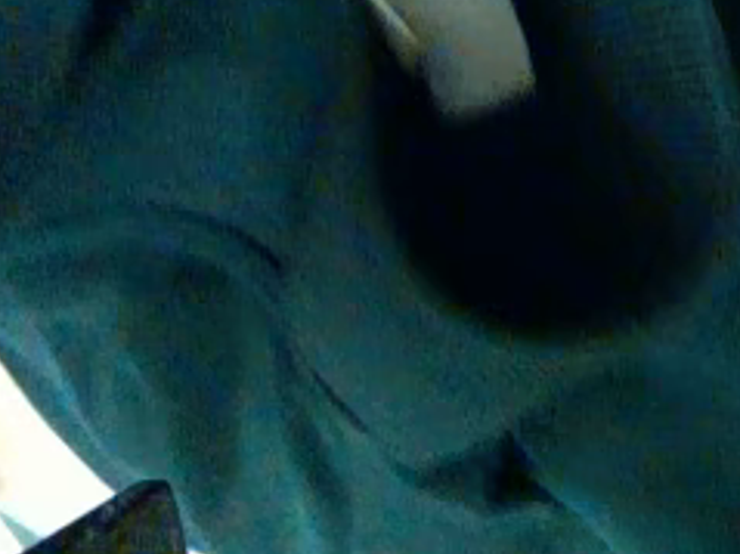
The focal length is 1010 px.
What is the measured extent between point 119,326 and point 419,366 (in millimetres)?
70

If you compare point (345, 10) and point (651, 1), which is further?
point (345, 10)

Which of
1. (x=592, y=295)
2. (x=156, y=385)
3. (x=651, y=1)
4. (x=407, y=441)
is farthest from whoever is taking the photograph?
(x=156, y=385)

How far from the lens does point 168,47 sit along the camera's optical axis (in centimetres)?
14.1

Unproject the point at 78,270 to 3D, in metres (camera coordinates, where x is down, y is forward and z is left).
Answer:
(-0.002, 0.175, 0.045)

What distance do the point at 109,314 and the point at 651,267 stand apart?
0.103 metres

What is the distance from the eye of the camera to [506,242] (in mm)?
122

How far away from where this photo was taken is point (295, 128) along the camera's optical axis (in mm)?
136

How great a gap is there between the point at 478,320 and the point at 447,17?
0.120 feet

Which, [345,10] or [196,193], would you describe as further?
[196,193]

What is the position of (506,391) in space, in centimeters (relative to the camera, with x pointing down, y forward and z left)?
(1.4, 12.8, -1.7)

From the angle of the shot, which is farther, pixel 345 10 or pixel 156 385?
pixel 156 385

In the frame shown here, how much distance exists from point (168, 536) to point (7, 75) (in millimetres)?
82

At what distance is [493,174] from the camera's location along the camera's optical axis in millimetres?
120

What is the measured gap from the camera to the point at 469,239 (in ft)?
0.408

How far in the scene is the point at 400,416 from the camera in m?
0.138

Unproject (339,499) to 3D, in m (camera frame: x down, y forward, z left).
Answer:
(0.035, 0.172, 0.004)

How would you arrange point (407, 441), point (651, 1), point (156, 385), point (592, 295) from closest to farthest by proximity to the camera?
point (651, 1) < point (592, 295) < point (407, 441) < point (156, 385)

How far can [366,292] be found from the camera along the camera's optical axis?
132 millimetres

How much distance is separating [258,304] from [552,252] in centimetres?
6.3

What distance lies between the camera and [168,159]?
0.498 ft

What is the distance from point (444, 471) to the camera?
5.86 inches

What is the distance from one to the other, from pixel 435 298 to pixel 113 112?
0.183 feet
